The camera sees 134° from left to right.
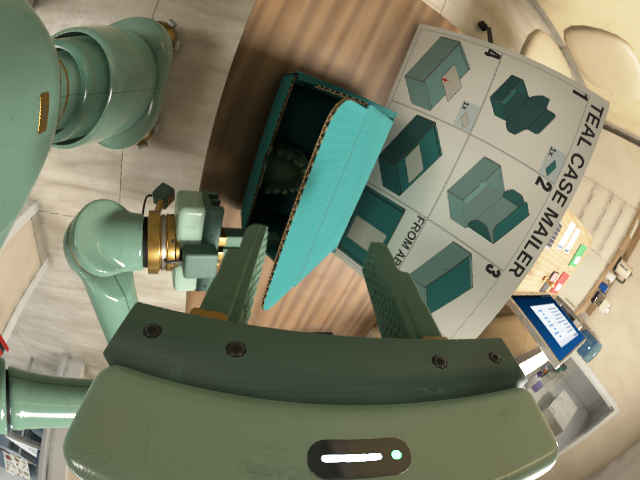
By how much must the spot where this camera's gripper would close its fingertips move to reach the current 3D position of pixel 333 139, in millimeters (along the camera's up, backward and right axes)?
(71, -18, 10)

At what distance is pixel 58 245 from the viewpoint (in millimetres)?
1016

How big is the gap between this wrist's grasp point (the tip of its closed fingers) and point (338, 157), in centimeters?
8.3

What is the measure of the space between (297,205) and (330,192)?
59 mm

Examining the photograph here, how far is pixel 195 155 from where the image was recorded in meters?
1.06

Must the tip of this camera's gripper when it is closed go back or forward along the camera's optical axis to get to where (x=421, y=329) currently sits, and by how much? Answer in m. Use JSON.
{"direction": "back", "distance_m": 0.063}

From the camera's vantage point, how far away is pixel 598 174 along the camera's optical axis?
167.0cm

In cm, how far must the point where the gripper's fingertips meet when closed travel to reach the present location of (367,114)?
12.8

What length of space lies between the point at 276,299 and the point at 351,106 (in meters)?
0.17

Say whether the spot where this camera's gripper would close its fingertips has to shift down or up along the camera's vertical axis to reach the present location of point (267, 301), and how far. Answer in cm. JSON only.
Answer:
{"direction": "down", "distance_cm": 4.6}

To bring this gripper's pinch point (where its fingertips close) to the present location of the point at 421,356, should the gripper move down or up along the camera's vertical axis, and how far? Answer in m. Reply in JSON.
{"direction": "down", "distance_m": 0.025}

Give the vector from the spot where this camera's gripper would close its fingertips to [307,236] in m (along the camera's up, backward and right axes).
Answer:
(0.008, -0.080, -0.009)

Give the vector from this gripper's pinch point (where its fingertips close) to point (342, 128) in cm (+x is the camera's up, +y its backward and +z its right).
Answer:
(8.0, -2.2, 1.7)

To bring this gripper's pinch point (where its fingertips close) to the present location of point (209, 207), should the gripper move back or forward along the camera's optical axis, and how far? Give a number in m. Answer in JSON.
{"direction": "forward", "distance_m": 0.104}

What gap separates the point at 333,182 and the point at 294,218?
5.8 cm

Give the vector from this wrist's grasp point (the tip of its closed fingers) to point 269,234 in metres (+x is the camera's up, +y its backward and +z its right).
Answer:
(0.012, -0.188, -0.062)

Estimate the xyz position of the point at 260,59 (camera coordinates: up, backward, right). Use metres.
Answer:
(0.238, -0.301, -0.078)

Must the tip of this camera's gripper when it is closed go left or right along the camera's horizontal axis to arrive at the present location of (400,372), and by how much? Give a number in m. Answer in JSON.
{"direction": "right", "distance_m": 0.021}

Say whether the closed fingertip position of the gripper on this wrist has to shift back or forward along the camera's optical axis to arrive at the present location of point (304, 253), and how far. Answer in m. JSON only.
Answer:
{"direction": "forward", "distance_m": 0.100}

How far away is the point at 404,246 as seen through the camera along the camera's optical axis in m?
0.40
